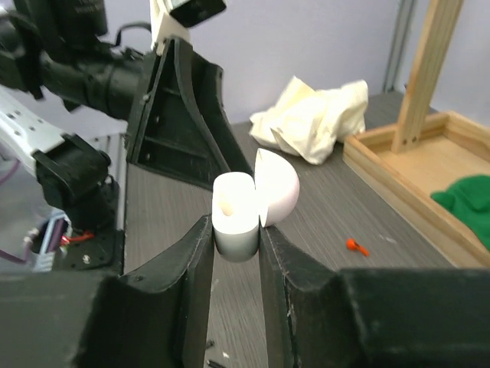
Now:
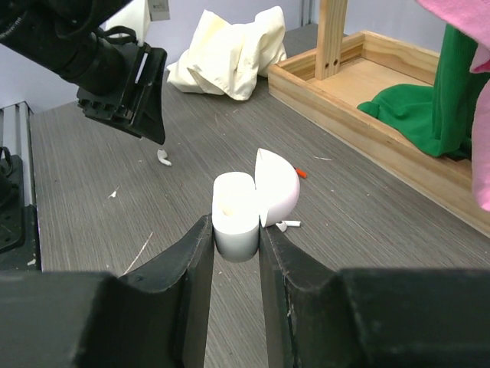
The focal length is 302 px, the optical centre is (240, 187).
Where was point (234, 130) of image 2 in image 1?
[304, 193]
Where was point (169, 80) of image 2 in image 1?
[251, 133]
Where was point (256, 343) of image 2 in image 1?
out of view
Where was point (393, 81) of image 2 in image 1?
[475, 168]
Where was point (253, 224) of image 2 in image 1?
moved
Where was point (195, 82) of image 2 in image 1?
[275, 140]
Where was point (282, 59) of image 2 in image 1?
[361, 131]
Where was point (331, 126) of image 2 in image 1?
[400, 207]
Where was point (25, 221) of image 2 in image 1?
[116, 245]
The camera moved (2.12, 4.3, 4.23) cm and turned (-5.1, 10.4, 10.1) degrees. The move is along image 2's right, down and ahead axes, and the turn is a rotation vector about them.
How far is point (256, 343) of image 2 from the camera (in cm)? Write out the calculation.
Same point in image 1: out of view, so can't triangulate
Depth by eye: about 26.2 cm
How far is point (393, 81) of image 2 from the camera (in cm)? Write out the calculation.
Same point in image 1: (475, 168)
Lens distortion: small
Without the rotation = (475, 168) rotated by (5.1, -10.4, -10.1) degrees = (392, 112)
Disparity in y = 112 - 81 = 31 px
Pixels from centre = 112 - 187 = -75 px
Depth = (focal length * move down - pixels from centre * move ahead) / disparity = (302 * 4.3 - (-75) * 4.23) / 31 = (1298.6 - (-317.25)) / 31 = 1615.85 / 31 = 52.1 cm
